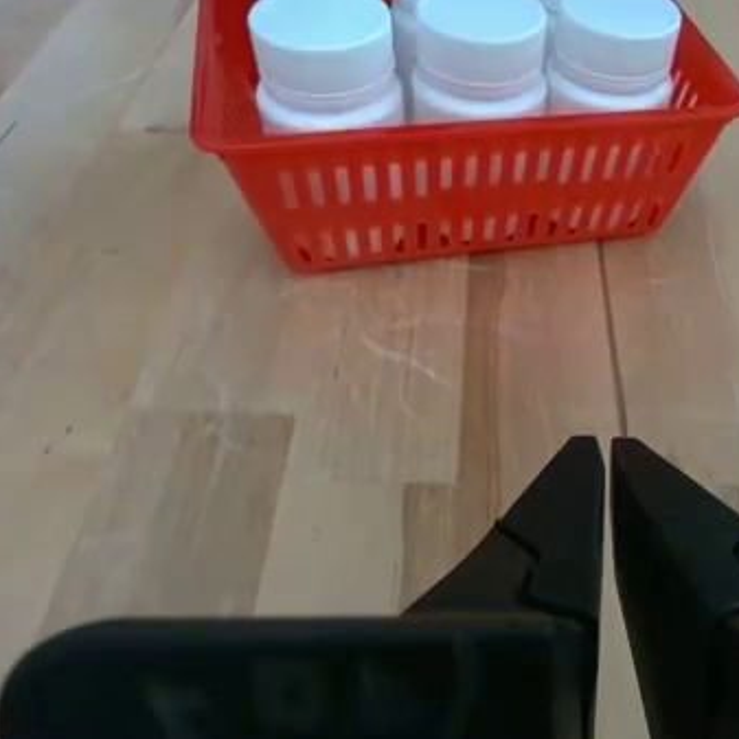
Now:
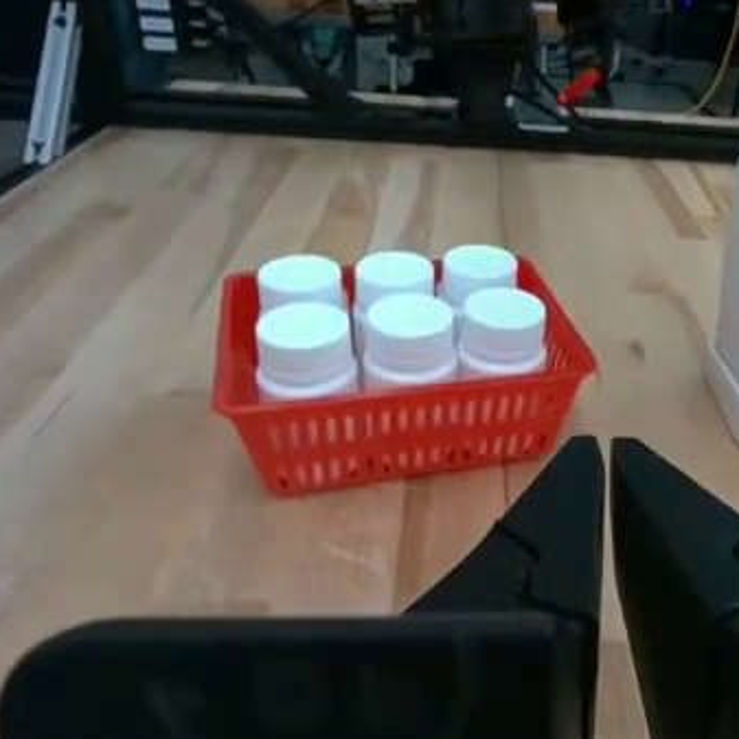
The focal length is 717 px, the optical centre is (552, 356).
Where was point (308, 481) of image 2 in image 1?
[338, 254]
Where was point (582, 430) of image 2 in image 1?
[698, 201]
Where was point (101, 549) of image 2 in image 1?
[67, 335]
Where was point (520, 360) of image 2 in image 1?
[637, 89]
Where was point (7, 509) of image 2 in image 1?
out of view
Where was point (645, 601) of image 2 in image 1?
on the gripper
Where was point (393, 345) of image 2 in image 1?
[455, 57]
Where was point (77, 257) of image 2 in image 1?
out of view
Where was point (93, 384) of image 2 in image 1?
[46, 112]
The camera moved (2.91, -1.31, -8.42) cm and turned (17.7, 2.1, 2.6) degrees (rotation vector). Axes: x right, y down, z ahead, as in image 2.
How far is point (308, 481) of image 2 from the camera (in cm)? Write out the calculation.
Same point in image 1: (338, 254)
Lens distortion: small
With the camera's turn undone = (338, 254) rotated by (-17.7, -2.1, -2.6) degrees = (308, 488)
Shift in y = 488 - 481 = 7 px, too small to triangulate
Estimated depth ~ 30.0 cm
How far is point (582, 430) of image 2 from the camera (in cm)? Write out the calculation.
Same point in image 1: (698, 201)
Lens distortion: small
With the camera's turn undone = (698, 201) rotated by (-17.7, -2.1, -2.6) degrees = (666, 420)
Shift in x = 666 - 582 = 84 px
Pixels from centre = 666 - 552 = 114 px
Depth = (focal length * move right - pixels from centre * move ahead) / shift = (717 * 2.91 - 114 * (-8.42)) / 84 = (2086.47 - (-959.88)) / 84 = 3046.35 / 84 = 36.3 cm
